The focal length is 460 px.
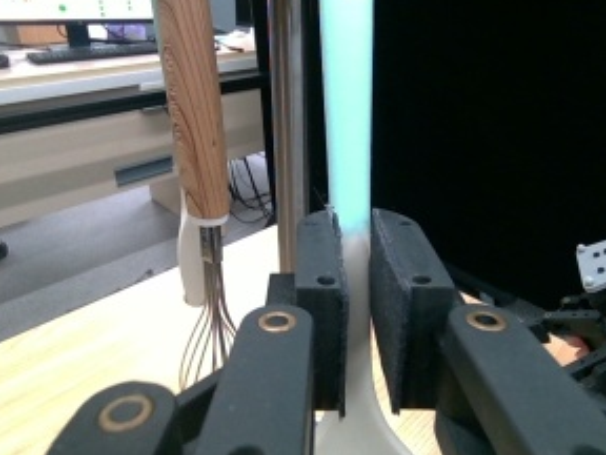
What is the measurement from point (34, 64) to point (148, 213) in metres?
0.787

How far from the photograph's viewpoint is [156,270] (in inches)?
64.18

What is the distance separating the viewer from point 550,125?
1010 millimetres

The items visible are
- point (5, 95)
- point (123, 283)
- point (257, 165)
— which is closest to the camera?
point (5, 95)

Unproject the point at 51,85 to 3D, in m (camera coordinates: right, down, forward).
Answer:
(-0.678, -0.383, 1.217)

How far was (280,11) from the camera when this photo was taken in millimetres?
196

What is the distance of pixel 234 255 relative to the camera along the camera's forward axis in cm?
67.9

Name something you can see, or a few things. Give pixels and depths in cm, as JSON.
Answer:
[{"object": "spatula", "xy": [348, 97], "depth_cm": 9.5}, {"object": "pole", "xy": [287, 119], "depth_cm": 21.8}, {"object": "whisk", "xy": [194, 97], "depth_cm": 16.3}]

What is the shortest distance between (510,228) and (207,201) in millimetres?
1172

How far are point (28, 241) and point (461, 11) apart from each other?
1736 mm

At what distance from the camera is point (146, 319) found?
55.0 centimetres

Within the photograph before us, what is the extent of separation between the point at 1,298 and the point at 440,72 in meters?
1.519

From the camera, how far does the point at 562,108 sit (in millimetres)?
976

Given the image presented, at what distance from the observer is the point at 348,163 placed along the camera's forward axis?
0.097 m

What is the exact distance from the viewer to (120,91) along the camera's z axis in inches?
50.58

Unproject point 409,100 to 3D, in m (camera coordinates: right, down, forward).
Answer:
(0.305, -0.366, 1.304)

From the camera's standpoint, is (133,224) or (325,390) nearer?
(325,390)

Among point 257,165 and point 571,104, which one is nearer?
point 571,104
